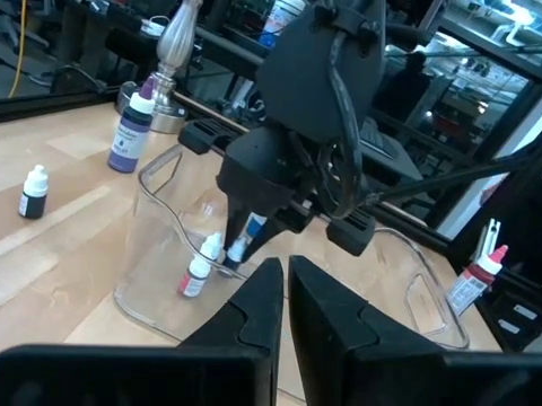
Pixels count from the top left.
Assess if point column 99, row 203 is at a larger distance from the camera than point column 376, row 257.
nope
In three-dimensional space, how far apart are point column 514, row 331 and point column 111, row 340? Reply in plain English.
I'd say 853 mm.
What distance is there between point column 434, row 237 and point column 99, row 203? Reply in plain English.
approx 680 mm
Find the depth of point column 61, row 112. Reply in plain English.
Estimated at 514 mm.
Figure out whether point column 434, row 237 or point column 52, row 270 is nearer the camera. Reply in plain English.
Pretty sure it's point column 52, row 270.
